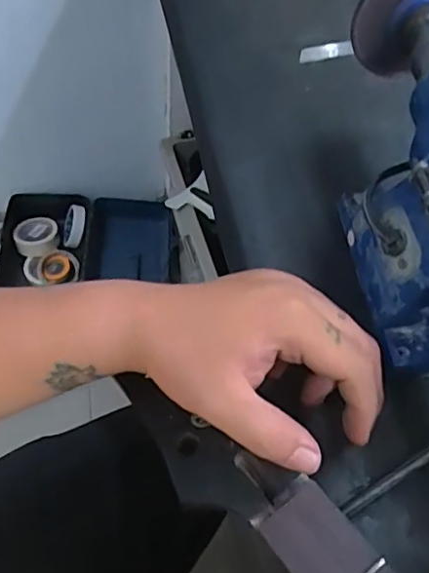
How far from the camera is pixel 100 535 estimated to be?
52.6 centimetres

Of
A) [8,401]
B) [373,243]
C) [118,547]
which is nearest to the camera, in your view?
[8,401]

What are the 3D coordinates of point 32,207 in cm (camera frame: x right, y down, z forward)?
(-41.3, -18.1, 127.5)

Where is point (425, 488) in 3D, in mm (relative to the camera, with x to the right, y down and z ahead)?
(116, 111, 324)

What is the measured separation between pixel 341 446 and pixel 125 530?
0.279 m

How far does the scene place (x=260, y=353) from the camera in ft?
0.975

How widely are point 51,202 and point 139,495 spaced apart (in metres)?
0.873

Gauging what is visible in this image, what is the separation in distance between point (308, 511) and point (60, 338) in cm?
16.0

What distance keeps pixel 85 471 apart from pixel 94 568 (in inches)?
3.26

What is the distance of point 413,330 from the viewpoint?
35.6 cm

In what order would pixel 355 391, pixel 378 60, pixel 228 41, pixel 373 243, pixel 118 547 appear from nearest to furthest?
pixel 355 391 < pixel 373 243 < pixel 378 60 < pixel 118 547 < pixel 228 41

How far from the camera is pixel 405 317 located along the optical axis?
347mm

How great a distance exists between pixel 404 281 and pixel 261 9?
385 mm

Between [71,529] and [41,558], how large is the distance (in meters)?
0.033

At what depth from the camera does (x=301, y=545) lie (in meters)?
0.288

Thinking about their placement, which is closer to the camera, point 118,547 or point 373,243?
point 373,243

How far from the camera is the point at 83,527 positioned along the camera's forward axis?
1.731 ft

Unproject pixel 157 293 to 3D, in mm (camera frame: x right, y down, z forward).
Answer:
(-33, 4, 331)

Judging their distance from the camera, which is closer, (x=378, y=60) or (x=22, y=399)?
(x=22, y=399)

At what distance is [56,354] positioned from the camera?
0.322 metres

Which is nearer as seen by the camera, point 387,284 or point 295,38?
point 387,284

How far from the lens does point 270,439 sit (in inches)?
11.31

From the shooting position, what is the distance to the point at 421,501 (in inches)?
12.63
